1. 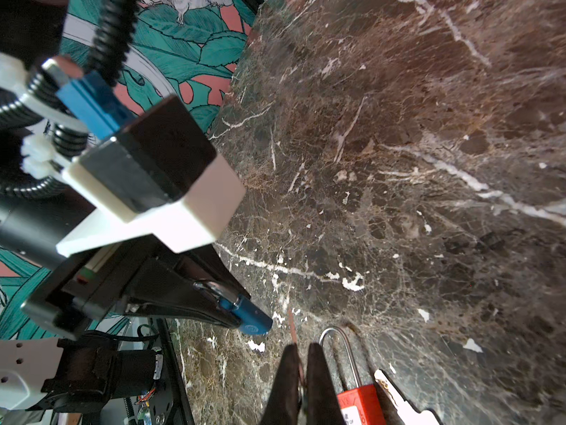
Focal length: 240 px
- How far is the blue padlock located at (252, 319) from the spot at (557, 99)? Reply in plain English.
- The straight-line distance between the blue padlock located at (252, 319) and the spot at (557, 99) is 23.0 cm.
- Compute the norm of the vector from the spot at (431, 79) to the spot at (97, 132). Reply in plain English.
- The straight-line distance between the spot at (431, 79) and the spot at (97, 132) is 23.0 cm.
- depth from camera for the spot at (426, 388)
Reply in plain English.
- Measured from the camera, the spot at (426, 388) is 13.4 cm away.
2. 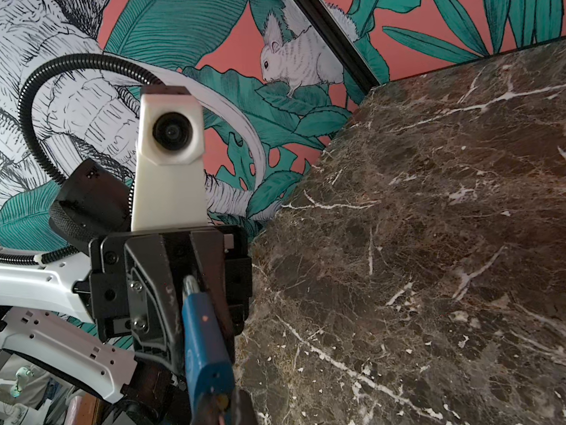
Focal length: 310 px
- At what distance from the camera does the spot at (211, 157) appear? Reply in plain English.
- The camera's distance to the spot at (211, 157) comes out to 74.2 cm.
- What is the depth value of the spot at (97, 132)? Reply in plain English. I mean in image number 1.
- The estimated depth of the spot at (97, 132) from the camera is 8.1 cm.
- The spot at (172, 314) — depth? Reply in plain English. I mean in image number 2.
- In camera coordinates, the spot at (172, 314) has a depth of 11.9 cm.
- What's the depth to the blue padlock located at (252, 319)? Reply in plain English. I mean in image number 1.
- Seen from the camera, the blue padlock located at (252, 319) lies at a depth of 17.4 cm.
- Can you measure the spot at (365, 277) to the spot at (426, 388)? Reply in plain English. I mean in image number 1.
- In the real scene, the spot at (365, 277) and the spot at (426, 388) are separated by 7.4 cm, point to point.
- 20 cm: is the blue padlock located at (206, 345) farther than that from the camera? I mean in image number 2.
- No.
